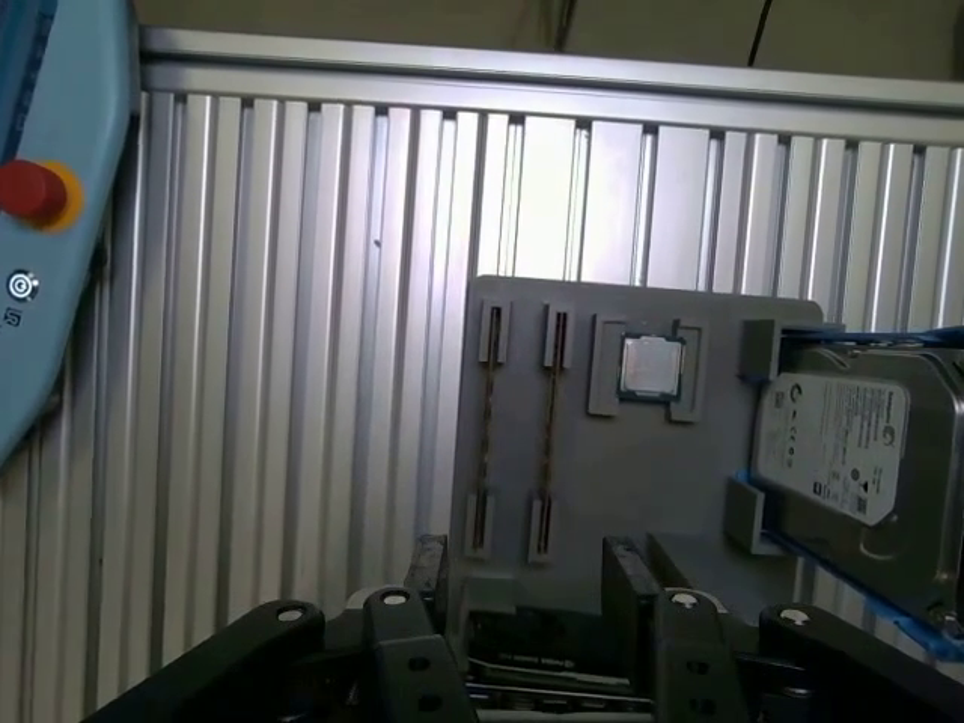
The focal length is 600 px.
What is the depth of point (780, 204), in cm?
34.3
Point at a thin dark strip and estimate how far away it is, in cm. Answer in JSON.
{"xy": [487, 437], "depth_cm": 34.5}
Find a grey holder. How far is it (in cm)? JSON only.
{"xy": [708, 499], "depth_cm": 34.6}
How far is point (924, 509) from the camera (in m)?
0.215
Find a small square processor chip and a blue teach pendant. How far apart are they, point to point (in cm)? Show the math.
Small square processor chip: at (651, 366), depth ≈ 33.1 cm
Blue teach pendant: at (45, 226), depth ≈ 30.8 cm
Difference in the image plane ≈ 33.0 cm
Depth difference = 33.1 − 30.8 = 2.3 cm
Total distance = √(difference in the image plane² + depth difference²) = √(33.0² + 2.3²) = 33.1 cm
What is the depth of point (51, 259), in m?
0.309
